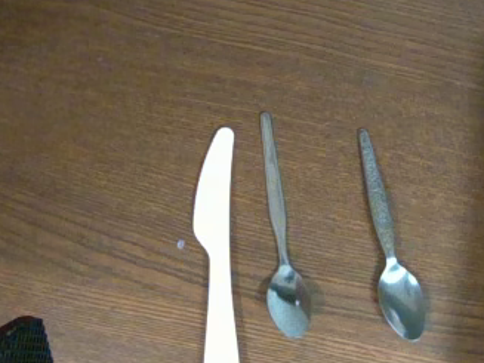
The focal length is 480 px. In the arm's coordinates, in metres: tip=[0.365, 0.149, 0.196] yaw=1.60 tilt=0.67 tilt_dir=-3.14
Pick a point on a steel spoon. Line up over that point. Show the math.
Steel spoon: at (401, 297)
Going straight down, the gripper lands at: (270, 297)
Offset right in the image: about 0.081 m
Offset up in the image: about 0.001 m
Image right, in the arm's axes = (cos(yaw), sin(yaw)) = (cos(1.60), sin(1.60)) = (-0.029, 1.000)
Image up, in the arm's axes = (-sin(yaw), cos(yaw)) = (-1.000, -0.029)
Move = offset right * image right + offset up * image up = 0.081 * (-0.029, 1.000) + 0.001 * (-1.000, -0.029) = (-0.003, 0.081) m
Target = tip + move = (0.365, 0.149) + (-0.003, 0.081) = (0.362, 0.230) m
Length of the move = sqrt((-0.003)^2 + 0.081^2) = 0.081 m
Lined up already (within 0.02 m)? 0.081 >= 0.02, so no
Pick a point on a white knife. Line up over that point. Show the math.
White knife: at (210, 209)
Going straight down, the gripper lands at: (270, 297)
Offset right in the image: about -0.038 m
Offset up in the image: about 0.053 m
Image right, in the arm's axes = (cos(yaw), sin(yaw)) = (cos(1.60), sin(1.60)) = (-0.029, 1.000)
Image up, in the arm's axes = (-sin(yaw), cos(yaw)) = (-1.000, -0.029)
Move = offset right * image right + offset up * image up = -0.038 * (-0.029, 1.000) + 0.053 * (-1.000, -0.029) = (-0.052, -0.040) m
Target = tip + move = (0.365, 0.149) + (-0.052, -0.040) = (0.313, 0.109) m
Length of the move = sqrt((-0.052)^2 + (-0.040)^2) = 0.066 m
Lined up already (within 0.02 m)? 0.066 >= 0.02, so no
